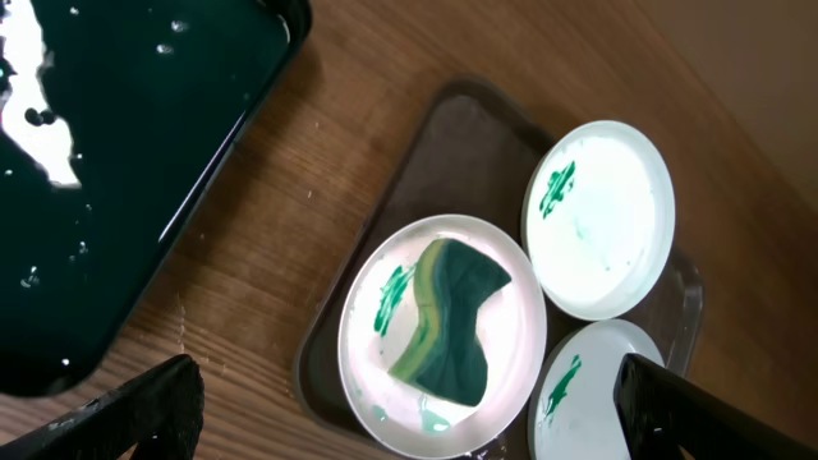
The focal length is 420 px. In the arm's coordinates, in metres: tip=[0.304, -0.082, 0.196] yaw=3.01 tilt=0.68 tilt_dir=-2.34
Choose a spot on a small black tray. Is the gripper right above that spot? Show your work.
Small black tray: at (478, 148)
Spot straight below the gripper: (273, 300)
Offset right in the picture ~ 0.165 m
Offset up in the picture ~ 0.126 m
Picture right, in the arm's axes = (cos(yaw), sin(yaw)) = (cos(3.01), sin(3.01)) = (-0.991, 0.131)
Picture up, in the arm's axes = (-sin(yaw), cos(yaw)) = (-0.131, -0.991)
Move = offset right * picture right + offset up * picture up = 0.165 * (-0.991, 0.131) + 0.126 * (-0.131, -0.991) = (-0.180, -0.103) m
New position = tip + move = (0.304, -0.082) + (-0.180, -0.103) = (0.124, -0.185) m
Distance to move = sqrt((-0.180)**2 + (-0.103)**2) = 0.207 m
Lined up (within 0.02 m)? 0.207 >= 0.02, so no
